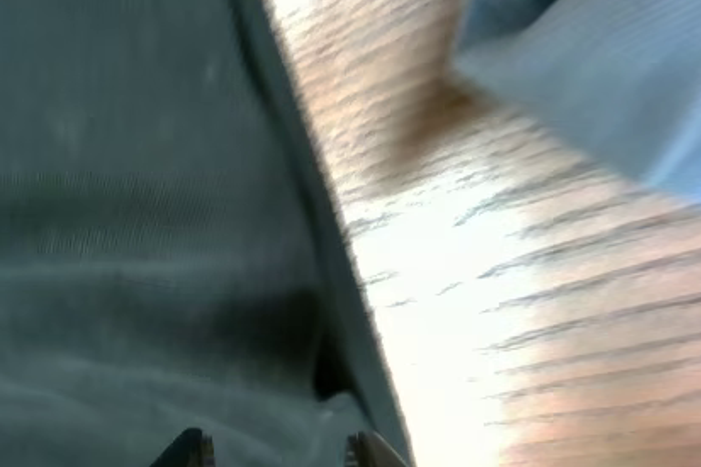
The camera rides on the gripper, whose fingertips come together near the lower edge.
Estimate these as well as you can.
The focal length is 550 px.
How far back from the lens is the black fabric @ (46,279)? Round it.
=> 0.16 m or so.
In the wrist view, how should the gripper be shifted to sit in line with the black fabric @ (46,279)? Round it.
=> Shift 0.07 m to the left and 0.00 m up.
